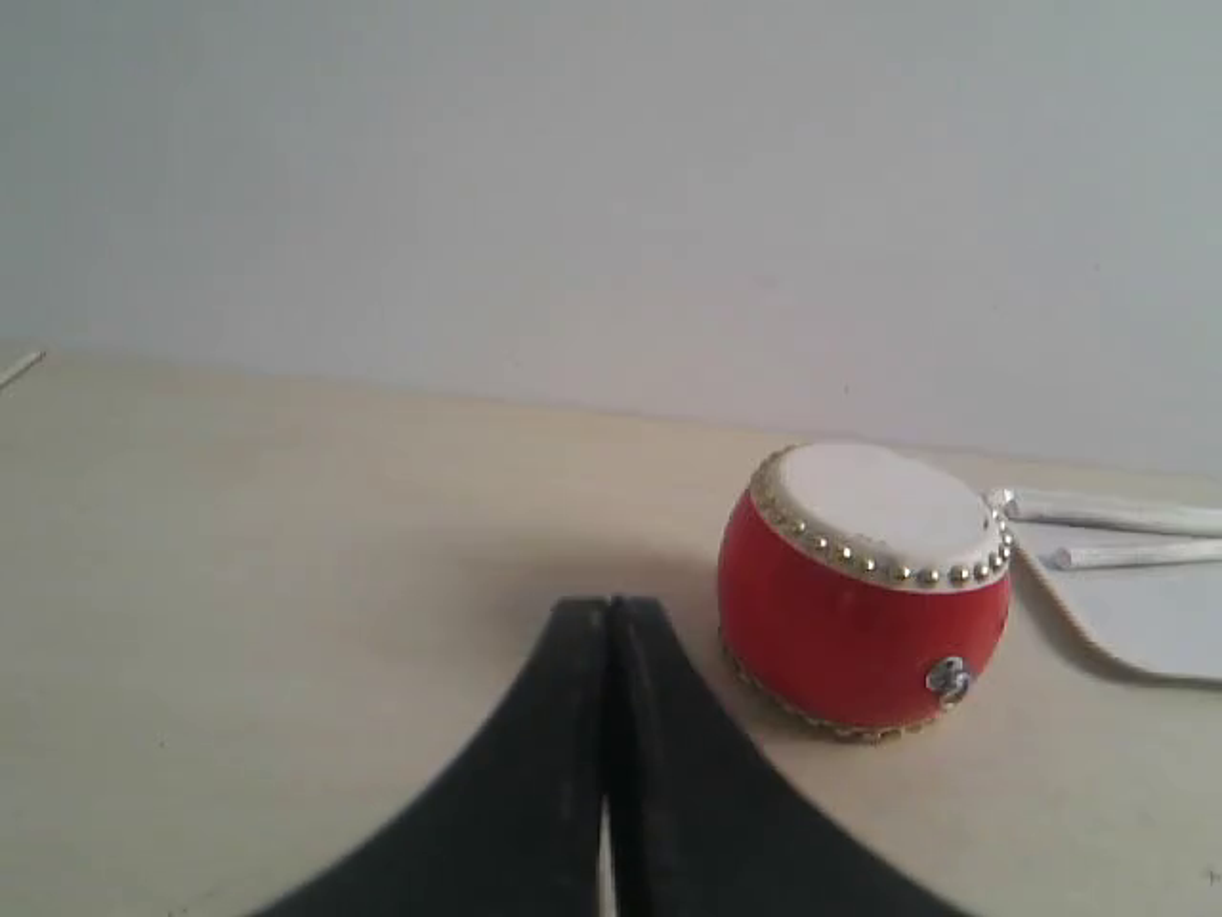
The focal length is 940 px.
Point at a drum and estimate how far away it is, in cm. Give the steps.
Location: (863, 564)
Opposite edges: (727, 522), (992, 654)
Size in the image = √((992 − 727)² + (654 − 522)²) = 296 px
Actual size ≈ 13.1 cm
Depth = focal length × actual size / size in the image = 940 × 13.1 / 296 = 41.6 cm
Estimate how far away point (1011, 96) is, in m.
0.59
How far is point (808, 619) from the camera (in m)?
0.42
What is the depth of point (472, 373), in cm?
70.3
